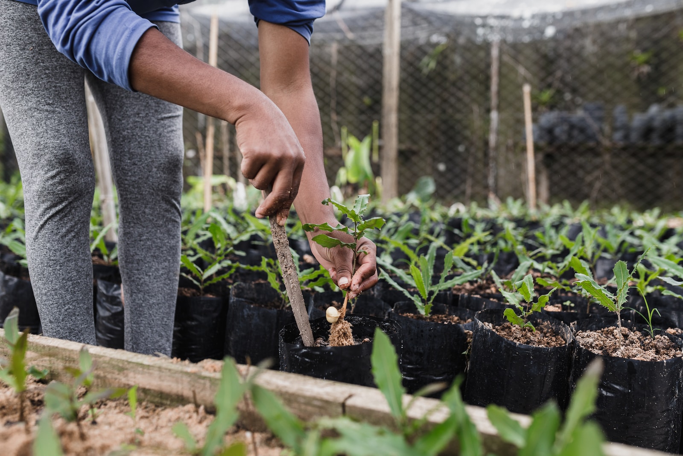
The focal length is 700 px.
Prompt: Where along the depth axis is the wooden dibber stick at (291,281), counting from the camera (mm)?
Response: 916 millimetres

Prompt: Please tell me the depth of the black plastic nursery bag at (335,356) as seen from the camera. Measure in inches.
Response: 34.3 inches

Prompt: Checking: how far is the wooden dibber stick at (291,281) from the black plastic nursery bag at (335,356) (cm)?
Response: 11.7 centimetres

